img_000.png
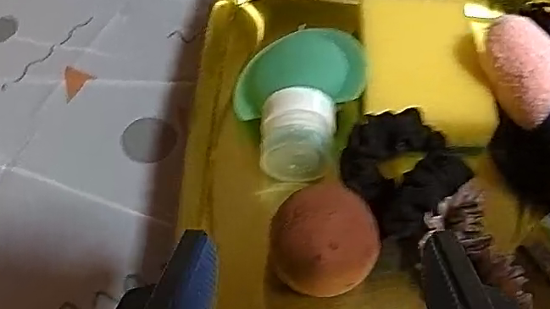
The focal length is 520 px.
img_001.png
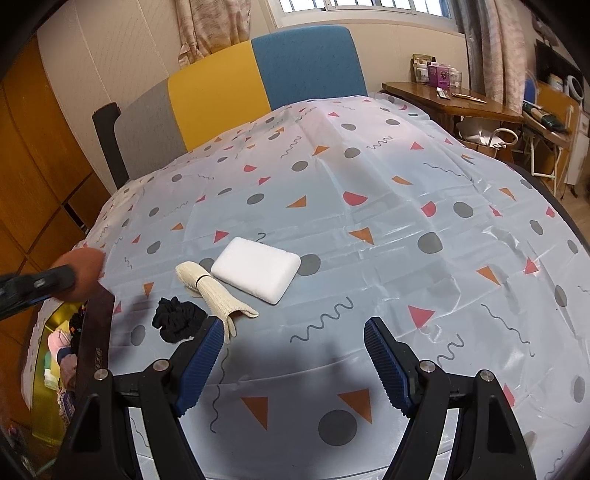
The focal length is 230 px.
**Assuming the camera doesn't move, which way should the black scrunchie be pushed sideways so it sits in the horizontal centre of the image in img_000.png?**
left

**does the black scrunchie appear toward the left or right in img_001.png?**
left

